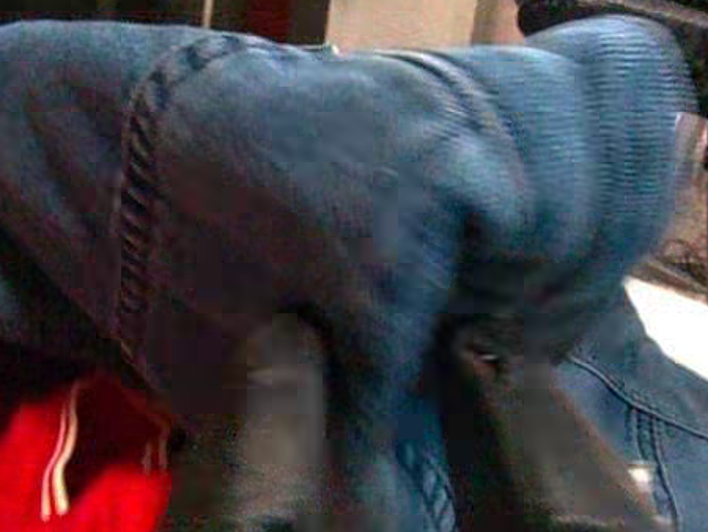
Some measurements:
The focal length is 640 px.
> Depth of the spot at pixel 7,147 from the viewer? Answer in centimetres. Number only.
16.7
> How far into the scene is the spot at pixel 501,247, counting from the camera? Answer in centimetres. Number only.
9.0
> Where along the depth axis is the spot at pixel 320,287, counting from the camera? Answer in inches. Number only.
3.5
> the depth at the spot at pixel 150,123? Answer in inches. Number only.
4.9
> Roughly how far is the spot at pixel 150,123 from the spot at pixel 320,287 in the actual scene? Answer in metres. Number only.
0.058
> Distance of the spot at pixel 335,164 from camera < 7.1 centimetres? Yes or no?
No
